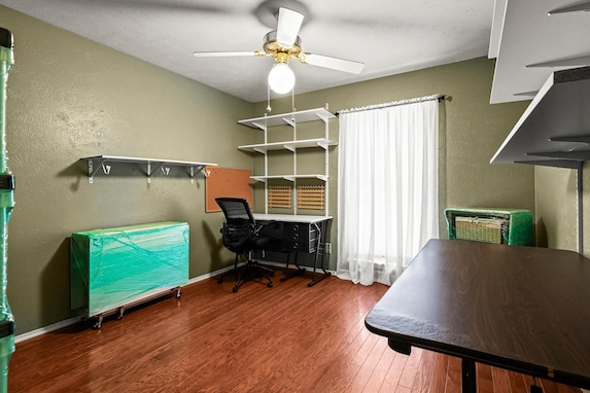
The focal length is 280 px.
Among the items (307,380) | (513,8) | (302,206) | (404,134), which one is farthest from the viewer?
(302,206)

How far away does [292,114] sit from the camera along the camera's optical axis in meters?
3.65

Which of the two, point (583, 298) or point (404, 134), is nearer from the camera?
point (583, 298)

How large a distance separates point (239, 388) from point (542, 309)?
1.55m

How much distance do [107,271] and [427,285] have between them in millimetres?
2548

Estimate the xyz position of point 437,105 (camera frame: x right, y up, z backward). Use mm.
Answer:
(1568, 1005, -3004)

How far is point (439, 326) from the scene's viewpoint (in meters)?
0.66

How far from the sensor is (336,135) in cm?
372

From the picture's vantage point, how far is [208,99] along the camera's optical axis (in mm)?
3703

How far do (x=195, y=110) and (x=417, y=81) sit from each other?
2727 millimetres

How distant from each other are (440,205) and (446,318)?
2.66 metres

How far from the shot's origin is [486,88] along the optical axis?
111 inches

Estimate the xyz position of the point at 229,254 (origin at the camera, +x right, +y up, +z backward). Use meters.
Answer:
(-0.94, -0.83, -4.02)

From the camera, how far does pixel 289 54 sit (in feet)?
7.32

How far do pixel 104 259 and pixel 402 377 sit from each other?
7.99ft

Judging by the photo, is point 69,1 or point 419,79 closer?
point 69,1

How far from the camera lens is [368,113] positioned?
3.42 meters

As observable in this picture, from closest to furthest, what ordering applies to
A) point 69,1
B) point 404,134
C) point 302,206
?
point 69,1 < point 404,134 < point 302,206

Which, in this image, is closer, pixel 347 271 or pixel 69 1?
pixel 69 1

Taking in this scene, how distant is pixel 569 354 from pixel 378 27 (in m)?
2.51

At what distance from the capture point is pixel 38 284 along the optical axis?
232 centimetres

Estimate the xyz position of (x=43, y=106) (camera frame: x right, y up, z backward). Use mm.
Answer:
(-2054, 740, -2318)

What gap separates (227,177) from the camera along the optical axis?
394 cm
